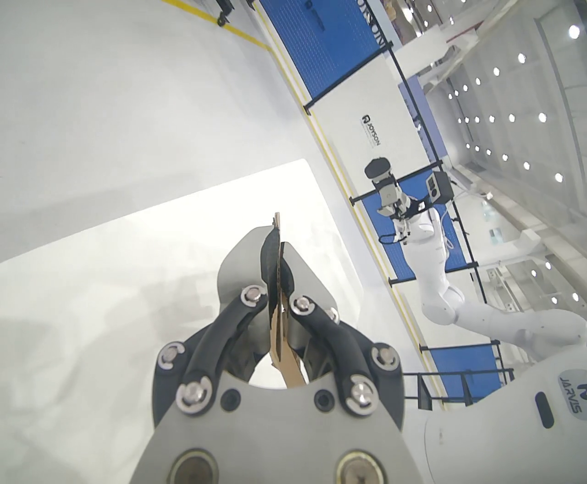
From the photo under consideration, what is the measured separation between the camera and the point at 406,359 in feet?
9.831

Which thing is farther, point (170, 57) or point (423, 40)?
point (423, 40)

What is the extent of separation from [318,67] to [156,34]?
2164 millimetres

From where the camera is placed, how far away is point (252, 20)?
2566 millimetres

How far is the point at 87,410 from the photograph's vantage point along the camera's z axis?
187 mm

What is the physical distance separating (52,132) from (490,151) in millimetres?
7370

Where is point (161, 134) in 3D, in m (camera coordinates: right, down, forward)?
(-0.598, -0.565, 1.078)

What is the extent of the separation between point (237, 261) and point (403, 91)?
3322mm

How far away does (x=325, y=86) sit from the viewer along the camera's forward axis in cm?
277.2

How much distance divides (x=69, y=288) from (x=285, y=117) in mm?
2611

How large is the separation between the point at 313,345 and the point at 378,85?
3.346 metres

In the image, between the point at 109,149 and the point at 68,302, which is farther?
the point at 109,149

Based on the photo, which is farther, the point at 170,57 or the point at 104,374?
the point at 170,57

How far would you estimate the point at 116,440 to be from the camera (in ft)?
0.643

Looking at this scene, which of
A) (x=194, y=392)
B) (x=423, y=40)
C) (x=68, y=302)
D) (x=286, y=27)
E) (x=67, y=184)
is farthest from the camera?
(x=423, y=40)

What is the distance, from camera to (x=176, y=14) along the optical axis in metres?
1.438

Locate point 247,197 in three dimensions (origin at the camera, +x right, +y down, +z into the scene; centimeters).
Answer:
(-7.1, -10.6, 47.9)

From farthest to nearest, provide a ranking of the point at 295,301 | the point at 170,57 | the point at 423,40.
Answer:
the point at 423,40 > the point at 170,57 > the point at 295,301

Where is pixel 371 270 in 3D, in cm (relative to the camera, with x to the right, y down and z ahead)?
(126.4, 34.2, 304.3)

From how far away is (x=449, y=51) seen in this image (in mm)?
3930

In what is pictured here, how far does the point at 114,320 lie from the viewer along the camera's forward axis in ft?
0.752

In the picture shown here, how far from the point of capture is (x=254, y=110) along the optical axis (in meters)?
1.879

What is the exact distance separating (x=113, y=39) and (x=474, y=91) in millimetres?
6781
